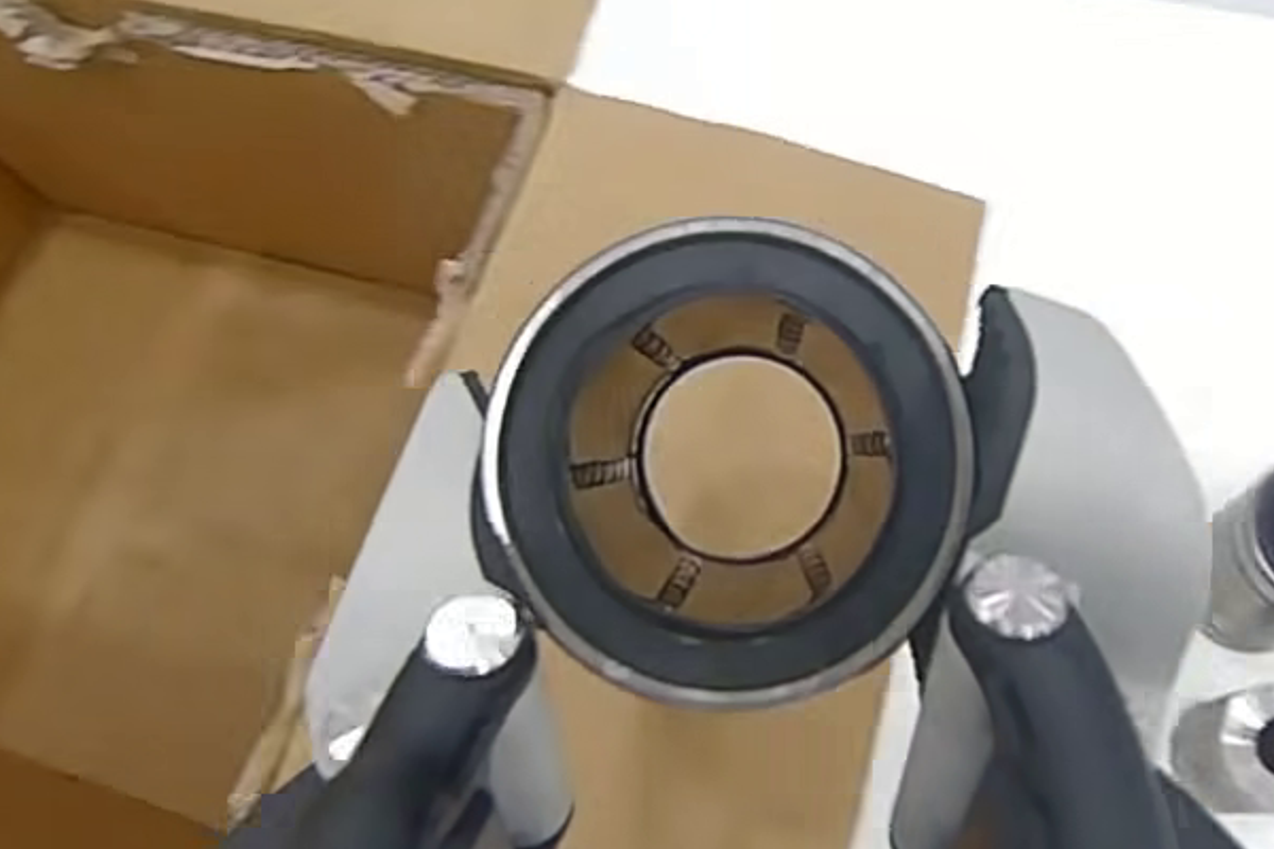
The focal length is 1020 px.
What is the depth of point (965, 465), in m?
0.09
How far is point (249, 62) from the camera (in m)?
0.29
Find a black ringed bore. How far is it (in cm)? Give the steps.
Position in the image: (733, 612)
Edge pixels: (478, 463), (973, 463)
Size in pixels = 973 − 478 = 495 px
Actual size ≈ 4.7 cm
Distance from the camera = focal length × actual size ÷ size in pixels = 1020 × 4.7 ÷ 495 = 9.7 cm
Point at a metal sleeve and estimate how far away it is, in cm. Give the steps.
Position in the image: (563, 453)
Edge pixels: (482, 438), (974, 488)
Size in pixels = √((974 − 482)² + (488 − 438)²) = 495 px
Actual size ≈ 4.7 cm
Distance from the camera = focal length × actual size ÷ size in pixels = 1020 × 4.7 ÷ 495 = 9.7 cm
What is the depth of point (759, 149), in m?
0.27
